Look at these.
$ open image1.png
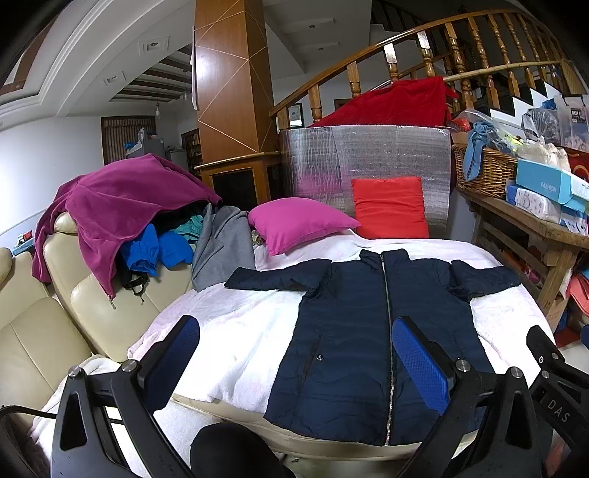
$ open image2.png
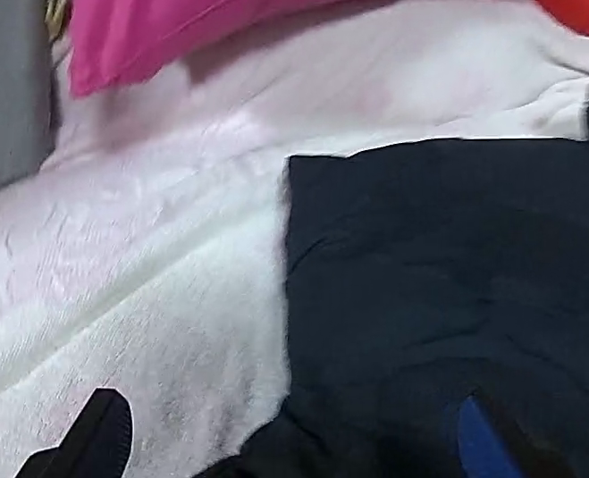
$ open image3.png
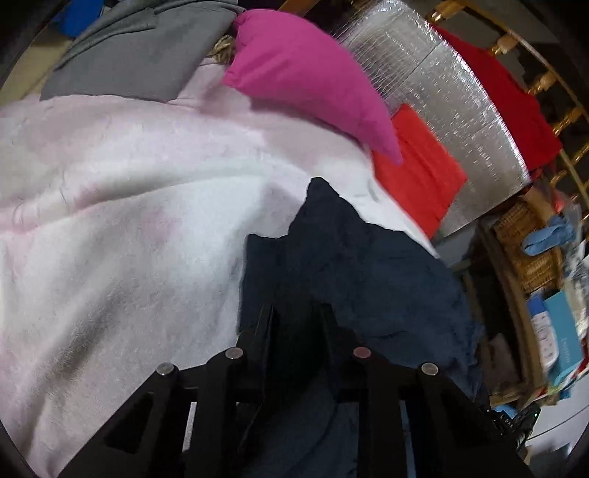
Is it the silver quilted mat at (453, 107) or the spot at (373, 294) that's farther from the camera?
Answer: The silver quilted mat at (453, 107), it's more distant.
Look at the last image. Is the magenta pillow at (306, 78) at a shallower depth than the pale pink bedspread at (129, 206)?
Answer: No.
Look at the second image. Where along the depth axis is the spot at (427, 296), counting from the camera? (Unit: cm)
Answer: The depth is 19.8 centimetres.
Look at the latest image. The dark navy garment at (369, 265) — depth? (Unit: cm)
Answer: About 22.6 centimetres.
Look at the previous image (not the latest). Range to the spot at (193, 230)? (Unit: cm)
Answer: 31.4 centimetres from the camera.
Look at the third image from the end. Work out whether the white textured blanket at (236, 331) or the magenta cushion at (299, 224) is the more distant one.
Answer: That's the magenta cushion.
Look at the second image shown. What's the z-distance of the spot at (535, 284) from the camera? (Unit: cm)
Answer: About 19.6 centimetres.
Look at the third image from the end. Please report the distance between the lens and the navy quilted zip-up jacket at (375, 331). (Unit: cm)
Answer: The camera is 48.2 centimetres from the navy quilted zip-up jacket at (375, 331).
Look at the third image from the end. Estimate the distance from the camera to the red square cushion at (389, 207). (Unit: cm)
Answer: 109.3 centimetres or so.
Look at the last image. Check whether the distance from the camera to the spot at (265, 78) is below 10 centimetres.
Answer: No.
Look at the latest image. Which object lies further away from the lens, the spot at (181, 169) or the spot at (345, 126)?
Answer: The spot at (345, 126) is more distant.
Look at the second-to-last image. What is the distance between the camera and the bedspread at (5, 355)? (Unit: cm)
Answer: Estimated at 25.8 centimetres.
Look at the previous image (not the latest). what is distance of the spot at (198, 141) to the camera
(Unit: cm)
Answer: Maybe 41.9 centimetres.
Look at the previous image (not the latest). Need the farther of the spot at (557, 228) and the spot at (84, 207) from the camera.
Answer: The spot at (84, 207) sits farther back.
